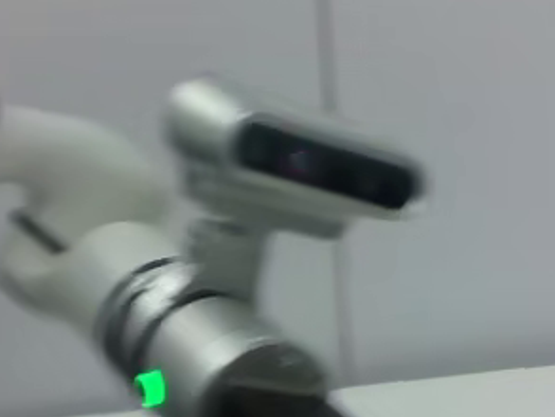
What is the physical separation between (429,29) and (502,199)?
0.449 ft

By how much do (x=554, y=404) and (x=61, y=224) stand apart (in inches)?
16.01

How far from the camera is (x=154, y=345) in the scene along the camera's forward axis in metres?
0.441

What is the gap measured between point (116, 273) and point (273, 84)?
0.367 meters

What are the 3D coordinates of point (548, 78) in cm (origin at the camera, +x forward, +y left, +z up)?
(84.4, -19.3, 9.2)

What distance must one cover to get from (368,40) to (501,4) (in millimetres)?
97

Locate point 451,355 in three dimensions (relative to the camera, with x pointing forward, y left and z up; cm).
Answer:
(87.2, -13.3, -11.2)

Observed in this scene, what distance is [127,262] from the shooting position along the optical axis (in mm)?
471

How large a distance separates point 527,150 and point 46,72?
0.348 metres

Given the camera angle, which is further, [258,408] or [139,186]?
[139,186]

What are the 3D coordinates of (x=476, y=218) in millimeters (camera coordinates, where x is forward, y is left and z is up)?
(856, -146, -8)

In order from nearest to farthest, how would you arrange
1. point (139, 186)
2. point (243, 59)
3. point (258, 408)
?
point (258, 408), point (139, 186), point (243, 59)

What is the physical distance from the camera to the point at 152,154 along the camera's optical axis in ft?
2.635

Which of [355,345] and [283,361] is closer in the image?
[283,361]

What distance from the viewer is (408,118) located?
0.832 metres

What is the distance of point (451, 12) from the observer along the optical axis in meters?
0.823

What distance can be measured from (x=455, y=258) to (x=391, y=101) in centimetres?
12.8

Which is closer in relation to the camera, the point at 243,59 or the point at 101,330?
the point at 101,330

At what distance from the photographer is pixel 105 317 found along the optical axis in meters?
0.460

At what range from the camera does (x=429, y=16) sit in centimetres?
82.1

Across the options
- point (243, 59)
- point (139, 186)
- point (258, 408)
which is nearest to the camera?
point (258, 408)

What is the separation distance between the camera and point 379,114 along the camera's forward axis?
828 mm

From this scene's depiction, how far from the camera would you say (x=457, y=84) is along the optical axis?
0.834 metres
